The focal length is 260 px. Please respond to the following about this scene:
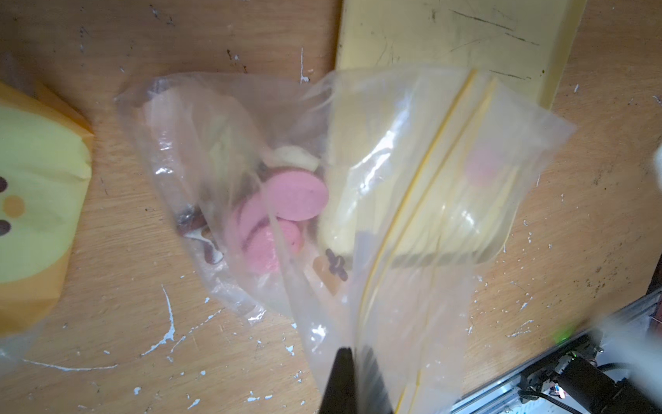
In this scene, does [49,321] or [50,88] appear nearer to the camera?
[50,88]

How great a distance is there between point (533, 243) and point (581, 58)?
204 millimetres

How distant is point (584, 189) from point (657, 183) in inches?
8.06

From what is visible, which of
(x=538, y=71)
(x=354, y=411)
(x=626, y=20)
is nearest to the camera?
(x=354, y=411)

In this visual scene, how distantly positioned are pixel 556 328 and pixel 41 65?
2.152 ft

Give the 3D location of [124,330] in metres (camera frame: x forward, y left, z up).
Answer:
(0.197, 0.147, -0.084)

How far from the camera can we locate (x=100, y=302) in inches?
7.36

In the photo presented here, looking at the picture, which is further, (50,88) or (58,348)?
(58,348)

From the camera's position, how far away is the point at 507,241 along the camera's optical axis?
0.965 feet

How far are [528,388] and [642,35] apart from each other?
0.501 metres

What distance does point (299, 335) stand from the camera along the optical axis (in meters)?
0.249

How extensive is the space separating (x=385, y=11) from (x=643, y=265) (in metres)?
0.682

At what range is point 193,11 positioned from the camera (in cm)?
15.7

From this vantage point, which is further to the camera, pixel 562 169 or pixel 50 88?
pixel 562 169

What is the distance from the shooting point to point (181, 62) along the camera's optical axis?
6.37 inches

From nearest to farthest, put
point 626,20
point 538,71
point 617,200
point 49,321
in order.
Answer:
point 49,321, point 538,71, point 626,20, point 617,200

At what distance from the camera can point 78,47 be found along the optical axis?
0.147 metres

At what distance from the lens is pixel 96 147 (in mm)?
162

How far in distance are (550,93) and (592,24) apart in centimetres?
7.7

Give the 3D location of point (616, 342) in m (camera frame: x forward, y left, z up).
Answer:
(0.512, -0.616, -0.273)

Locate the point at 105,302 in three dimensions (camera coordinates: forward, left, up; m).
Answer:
(0.188, 0.152, -0.061)

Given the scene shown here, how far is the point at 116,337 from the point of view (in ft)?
0.646

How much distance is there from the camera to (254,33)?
168mm
